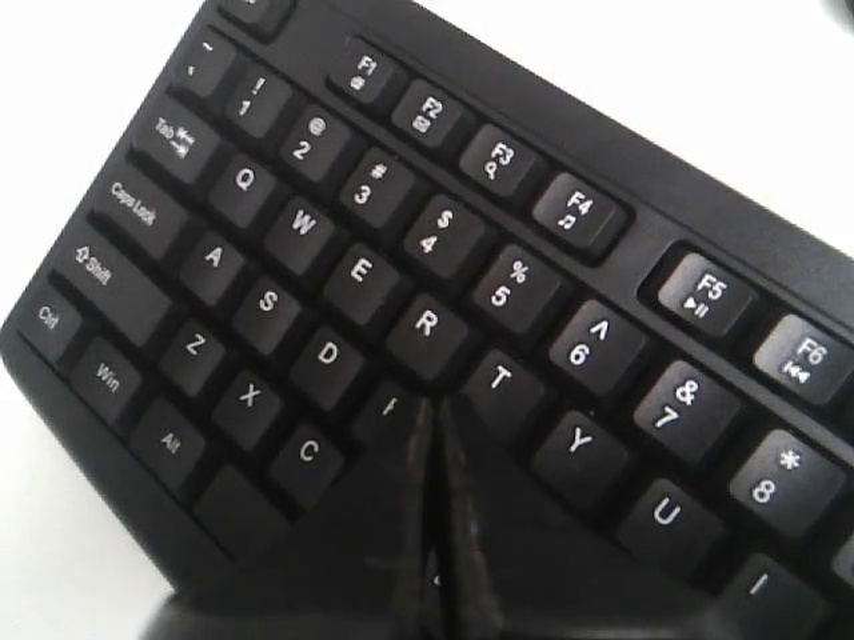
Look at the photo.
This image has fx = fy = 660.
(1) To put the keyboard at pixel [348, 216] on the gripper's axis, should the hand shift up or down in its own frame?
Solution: You'd move up.
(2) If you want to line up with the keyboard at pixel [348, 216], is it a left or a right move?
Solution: Left, that's it.
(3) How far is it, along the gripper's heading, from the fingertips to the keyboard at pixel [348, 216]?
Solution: Looks like 4.4 cm.
